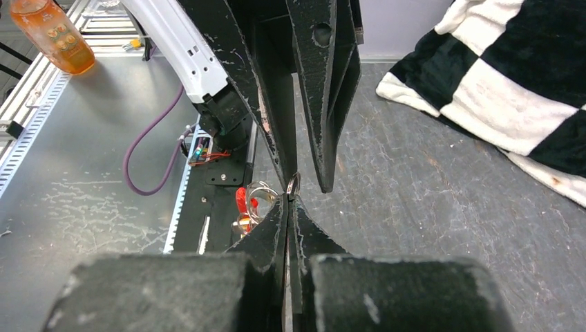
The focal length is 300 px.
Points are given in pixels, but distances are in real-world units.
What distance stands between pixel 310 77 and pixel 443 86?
0.54 m

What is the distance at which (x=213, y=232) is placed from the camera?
50.0 cm

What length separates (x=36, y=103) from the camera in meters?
0.67

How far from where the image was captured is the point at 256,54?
0.14 m

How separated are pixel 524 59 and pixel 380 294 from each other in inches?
22.47

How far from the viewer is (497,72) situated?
1.584ft

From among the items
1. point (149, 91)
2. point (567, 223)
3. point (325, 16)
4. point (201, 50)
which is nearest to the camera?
point (325, 16)

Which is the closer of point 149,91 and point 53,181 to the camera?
point 53,181

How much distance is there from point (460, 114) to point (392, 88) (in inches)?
5.54

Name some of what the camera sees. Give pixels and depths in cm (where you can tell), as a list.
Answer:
- thin keyring (293, 185)
- scuffed metal bench (82, 194): 54.8 cm

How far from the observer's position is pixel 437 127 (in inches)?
23.22

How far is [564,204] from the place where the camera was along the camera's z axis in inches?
19.63

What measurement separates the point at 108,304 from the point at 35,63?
0.98 m

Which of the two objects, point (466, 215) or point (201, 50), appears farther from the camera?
point (466, 215)

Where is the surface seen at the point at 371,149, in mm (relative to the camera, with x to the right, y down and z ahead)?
(153, -33, 571)

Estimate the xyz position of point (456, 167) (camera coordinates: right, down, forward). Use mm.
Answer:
(301, 0, 543)

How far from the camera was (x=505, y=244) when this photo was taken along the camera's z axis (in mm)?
470

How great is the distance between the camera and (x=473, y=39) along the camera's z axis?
510 millimetres
